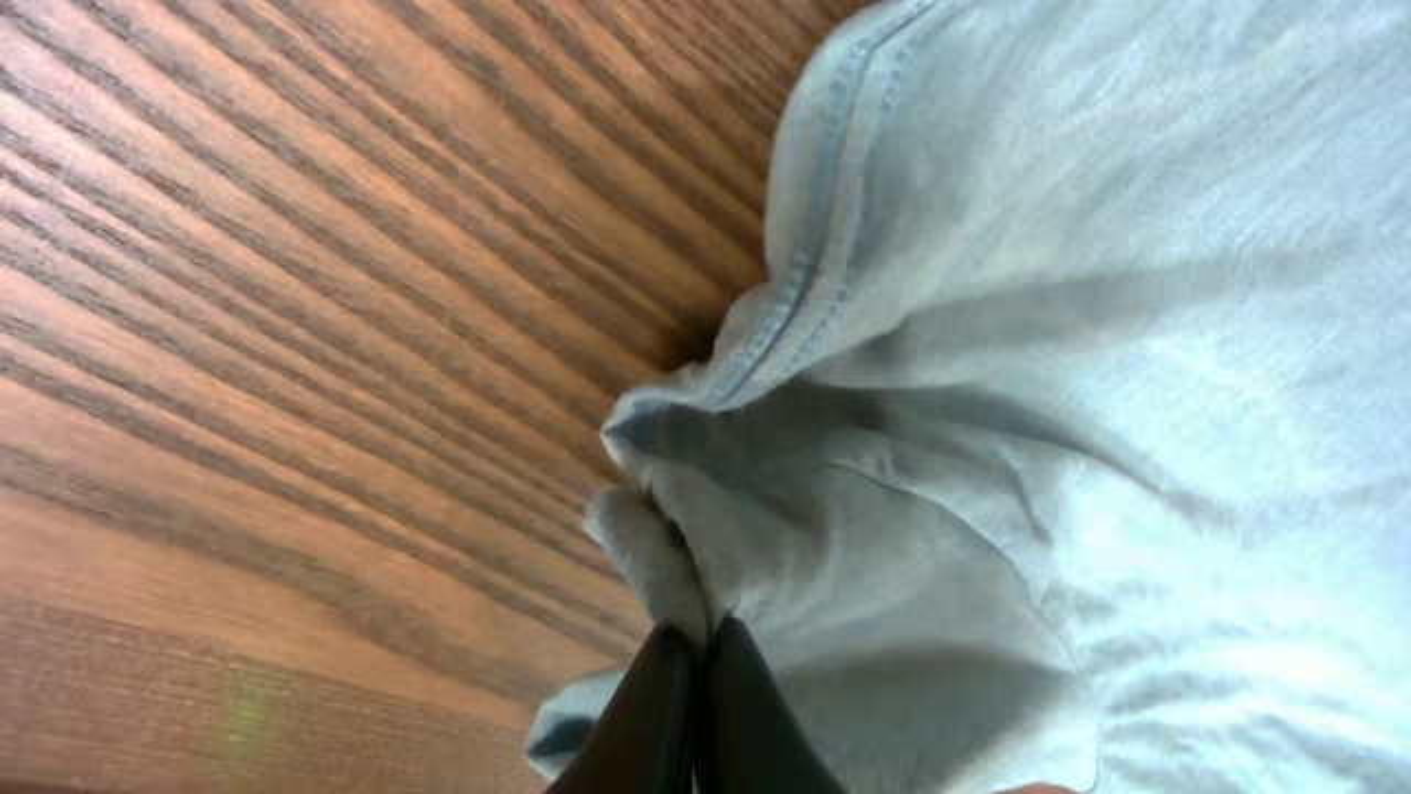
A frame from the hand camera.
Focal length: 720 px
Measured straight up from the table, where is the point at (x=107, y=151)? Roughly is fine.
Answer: It's 0mm up.
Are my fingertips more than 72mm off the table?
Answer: Nope.
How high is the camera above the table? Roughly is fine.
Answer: The camera is at 109mm.
